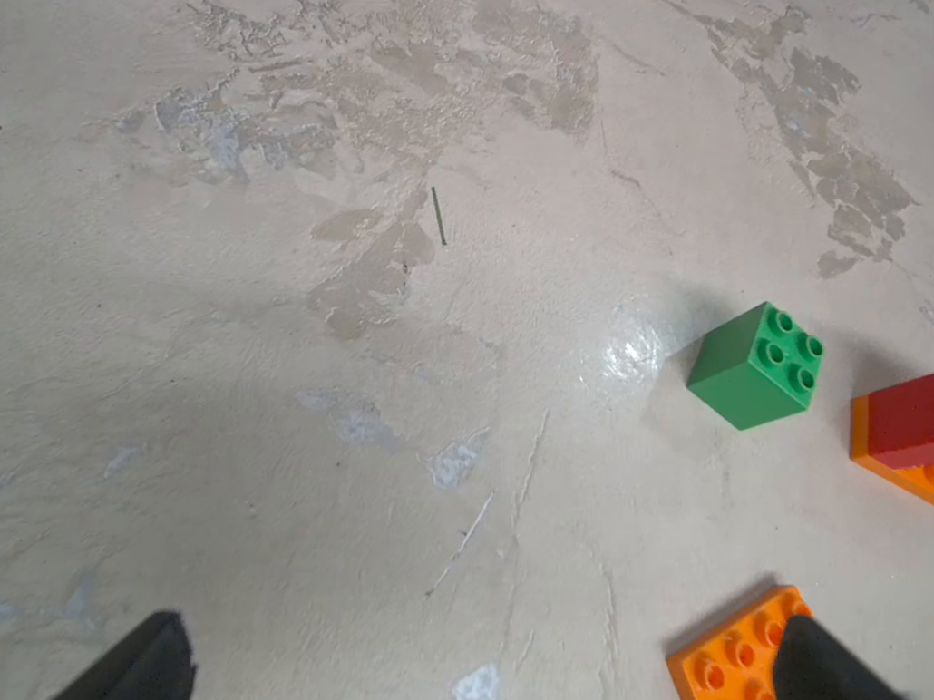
Operator: Hey, the gripper's getting a bit close to the green brick located at (754, 373) — which way should it scoot sideways to line up?
Robot: right
Operator: Is the orange lego brick located at (718, 671) too far for the gripper's fingertips, given they can travel 4in at most? True or false?
Robot: true
Operator: Up or down in the image: which way must the green brick located at (754, 373) move to reach the orange lego brick located at (718, 671)?
Robot: down
